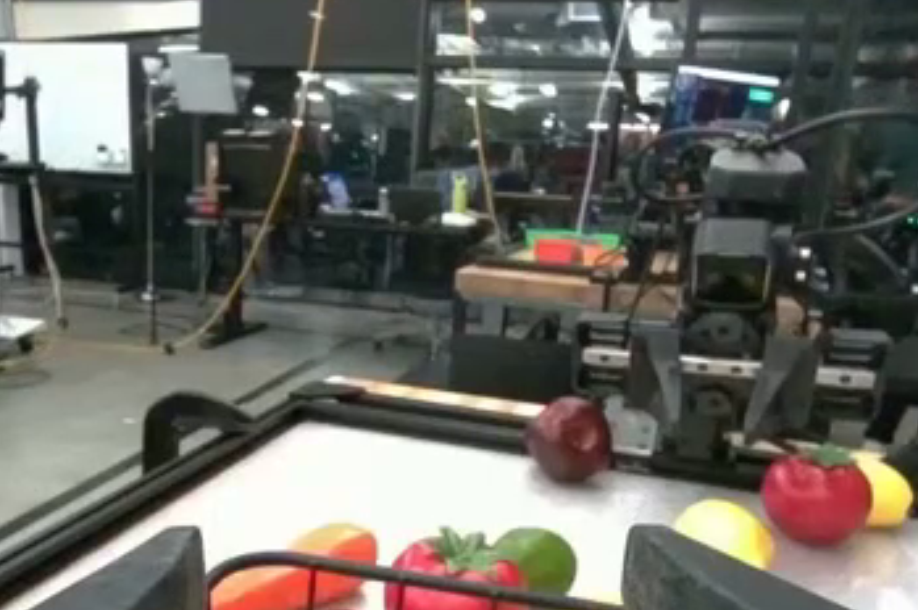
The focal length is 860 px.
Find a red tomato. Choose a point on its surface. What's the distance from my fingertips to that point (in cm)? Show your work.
Where the fingertips would meet: pixel (416, 570), depth ≈ 11.0 cm
Red tomato: pixel (816, 490), depth ≈ 58.3 cm
Ahead = object depth - fingertip depth = 58.3 - 11.0 = 47.3 cm
Right of the fingertips ≈ 32.0 cm
Down from the fingertips ≈ 2.9 cm
Distance = √(ahead² + right² + down²) = √(47.3² + 32.0² + 2.9²) = 57.2 cm
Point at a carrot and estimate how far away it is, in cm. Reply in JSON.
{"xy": [261, 592], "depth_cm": 45.7}
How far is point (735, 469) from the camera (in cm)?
70.7
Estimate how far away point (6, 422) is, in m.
3.343
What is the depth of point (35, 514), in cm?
256.8
